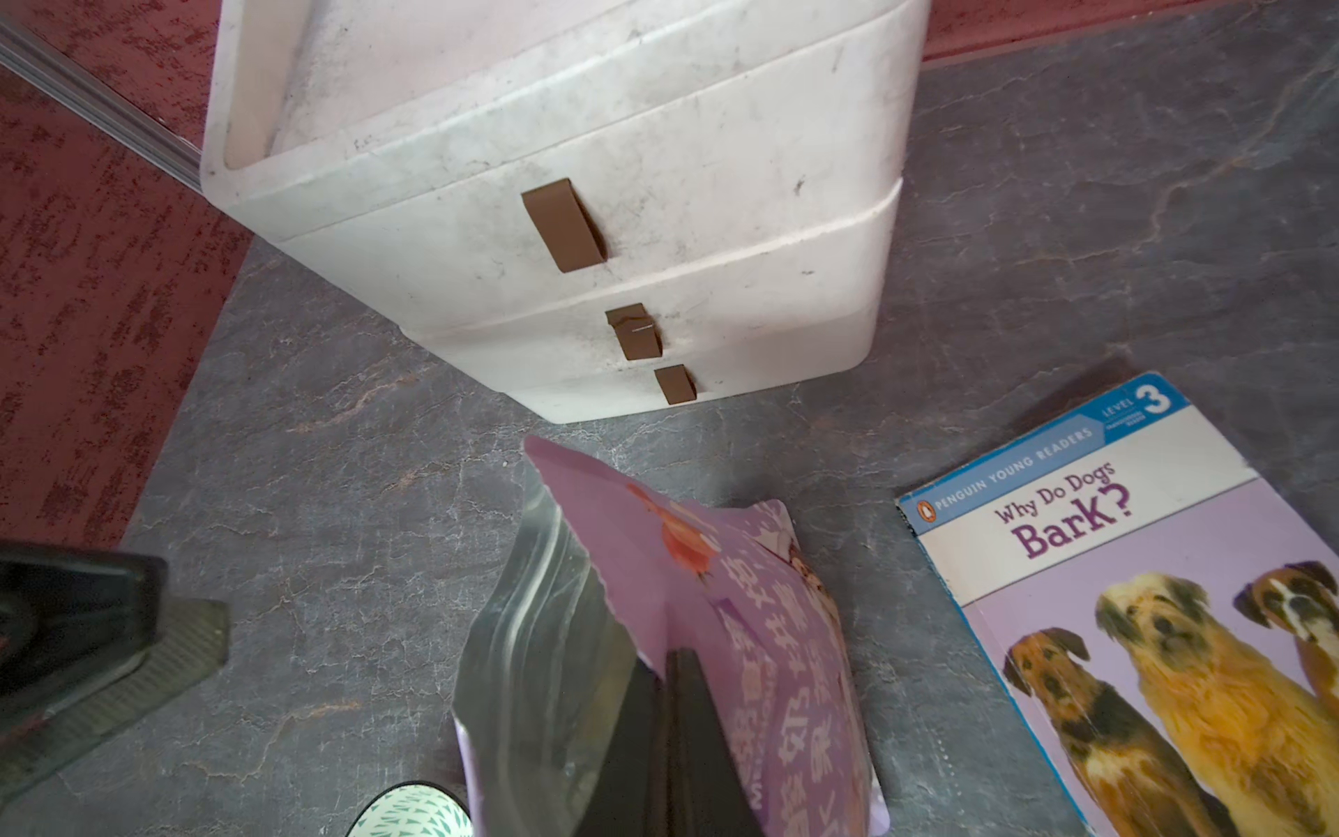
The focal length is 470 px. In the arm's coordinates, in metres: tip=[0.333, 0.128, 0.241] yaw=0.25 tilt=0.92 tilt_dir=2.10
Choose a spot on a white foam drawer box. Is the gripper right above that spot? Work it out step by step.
White foam drawer box: at (580, 183)
Going straight down, the gripper lands at: (787, 644)
Gap right in the picture ~ -0.038 m
Gap up in the picture ~ 0.150 m
Picture right, in the arm's axes = (cos(yaw), sin(yaw)) = (cos(0.25), sin(0.25)) = (0.969, 0.247)
Picture up, in the arm's axes = (-sin(yaw), cos(yaw)) = (-0.247, 0.969)
Move = gap right * picture right + gap up * picture up = -0.038 * (0.969, 0.247) + 0.150 * (-0.247, 0.969) = (-0.074, 0.136) m
Goal = tip + move = (0.333, 0.128) + (-0.074, 0.136) = (0.259, 0.264) m
Length of the move = sqrt((-0.074)**2 + 0.136**2) = 0.155 m
Lined up (within 0.02 m)? 0.155 >= 0.02, so no
